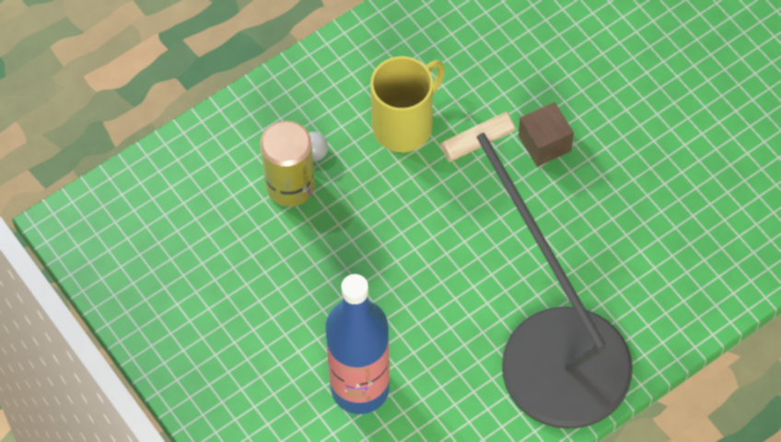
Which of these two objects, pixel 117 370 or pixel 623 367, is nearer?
pixel 623 367

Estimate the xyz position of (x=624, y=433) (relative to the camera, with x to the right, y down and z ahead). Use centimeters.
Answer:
(37.3, 33.8, 361.2)

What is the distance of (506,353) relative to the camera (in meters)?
2.899

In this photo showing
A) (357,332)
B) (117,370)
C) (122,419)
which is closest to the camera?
(122,419)

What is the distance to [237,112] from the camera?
10.111ft

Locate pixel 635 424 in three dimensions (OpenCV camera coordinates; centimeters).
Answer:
(39.1, 32.5, 361.8)

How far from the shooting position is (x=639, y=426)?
11.866 feet

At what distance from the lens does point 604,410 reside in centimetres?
286.1

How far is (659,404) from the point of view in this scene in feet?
11.921

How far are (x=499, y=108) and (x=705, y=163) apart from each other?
0.940 feet

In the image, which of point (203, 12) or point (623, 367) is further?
point (203, 12)

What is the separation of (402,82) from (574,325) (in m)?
0.408

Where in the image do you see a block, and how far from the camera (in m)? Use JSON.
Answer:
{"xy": [545, 133], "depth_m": 3.002}

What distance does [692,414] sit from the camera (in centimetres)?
362.5

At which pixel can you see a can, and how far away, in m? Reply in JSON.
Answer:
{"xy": [287, 163], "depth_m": 2.909}

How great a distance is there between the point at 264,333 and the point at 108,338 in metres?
0.202

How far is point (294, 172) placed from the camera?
2930mm

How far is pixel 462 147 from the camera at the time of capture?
278.2cm

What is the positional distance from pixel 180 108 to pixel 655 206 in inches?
44.96
